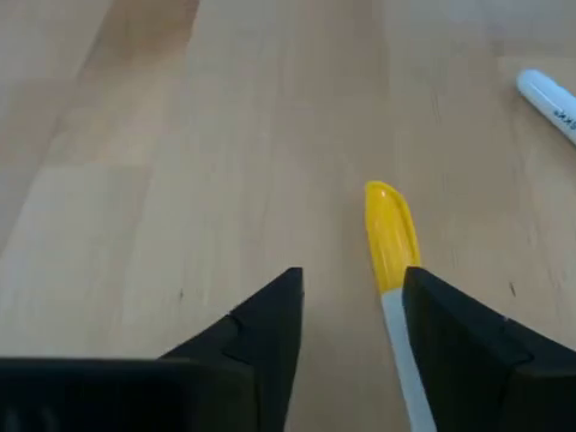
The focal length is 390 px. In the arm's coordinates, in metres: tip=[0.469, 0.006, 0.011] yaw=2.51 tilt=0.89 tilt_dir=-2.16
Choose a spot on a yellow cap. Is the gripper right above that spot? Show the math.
Yellow cap: pixel (390, 234)
Spot straight below the gripper: (353, 302)
Error right in the picture ≈ 0.011 m
Error up in the picture ≈ 0.018 m
Picture right, in the arm's axes = (cos(yaw), sin(yaw)) = (cos(2.51), sin(2.51)) = (-0.807, 0.590)
Picture up, in the arm's axes = (-sin(yaw), cos(yaw)) = (-0.590, -0.807)
Move = error right × picture right + error up × picture up = 0.011 × (-0.807, 0.590) + 0.018 × (-0.590, -0.807) = (-0.019, -0.008) m
Target = tip + move = (0.469, 0.006) + (-0.019, -0.008) = (0.450, -0.002) m
Length of the move = √((-0.019)² + (-0.008)²) = 0.021 m
Lined up (within 0.02 m)? 0.021 ≥ 0.02, so no
